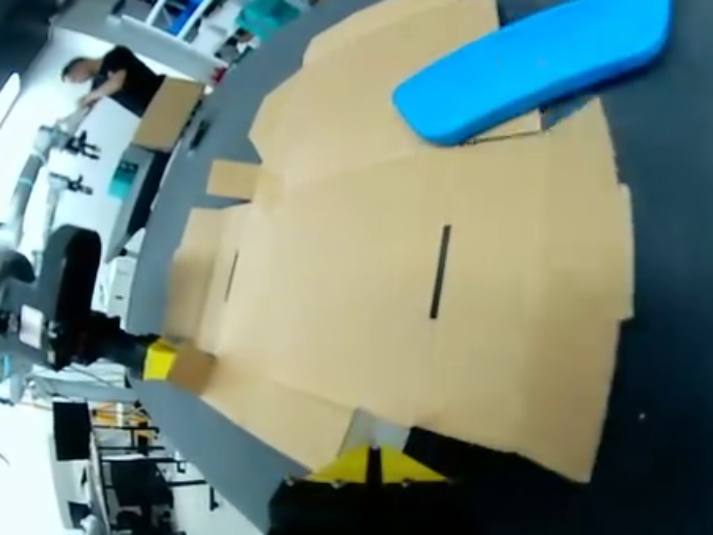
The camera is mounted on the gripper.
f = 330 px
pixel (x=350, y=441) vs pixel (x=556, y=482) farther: pixel (x=350, y=441)
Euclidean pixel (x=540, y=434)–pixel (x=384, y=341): 81 millimetres
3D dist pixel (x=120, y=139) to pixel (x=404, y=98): 3410 millimetres
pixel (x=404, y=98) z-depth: 171 millimetres
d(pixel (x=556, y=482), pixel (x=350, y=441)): 94 millimetres
